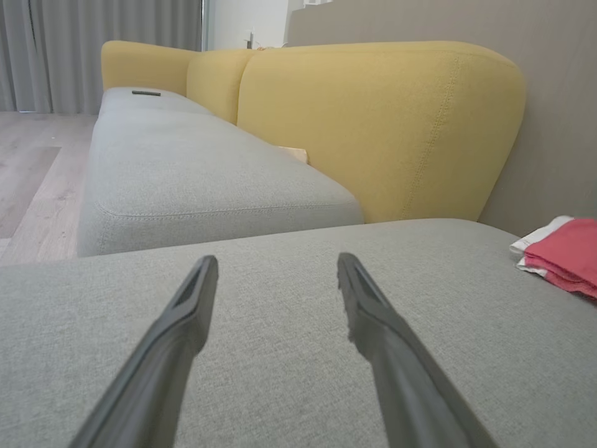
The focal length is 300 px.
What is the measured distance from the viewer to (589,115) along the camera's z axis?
650 millimetres

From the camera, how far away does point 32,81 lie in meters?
2.641

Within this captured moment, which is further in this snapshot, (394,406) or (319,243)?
(319,243)

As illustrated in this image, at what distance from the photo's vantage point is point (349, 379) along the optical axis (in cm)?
18.7

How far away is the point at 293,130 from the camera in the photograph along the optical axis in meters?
1.053

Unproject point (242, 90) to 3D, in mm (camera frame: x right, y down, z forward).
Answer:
(-266, -636, 1451)

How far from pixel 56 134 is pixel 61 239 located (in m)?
1.702

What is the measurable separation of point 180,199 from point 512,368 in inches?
18.79

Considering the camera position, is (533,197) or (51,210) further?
(51,210)

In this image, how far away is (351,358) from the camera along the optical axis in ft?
0.663

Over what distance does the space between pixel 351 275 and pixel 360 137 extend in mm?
726

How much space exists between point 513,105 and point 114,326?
82.1cm

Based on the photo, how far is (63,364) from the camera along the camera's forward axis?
0.522 ft

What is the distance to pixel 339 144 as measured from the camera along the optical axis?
84.2 cm

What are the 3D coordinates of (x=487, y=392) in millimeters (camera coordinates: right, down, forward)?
(124, 111, 198)

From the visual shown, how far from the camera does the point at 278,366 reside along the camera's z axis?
18.6 centimetres

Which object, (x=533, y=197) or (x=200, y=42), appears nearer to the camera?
(x=533, y=197)

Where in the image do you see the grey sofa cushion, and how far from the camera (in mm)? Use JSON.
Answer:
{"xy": [275, 373], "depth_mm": 181}
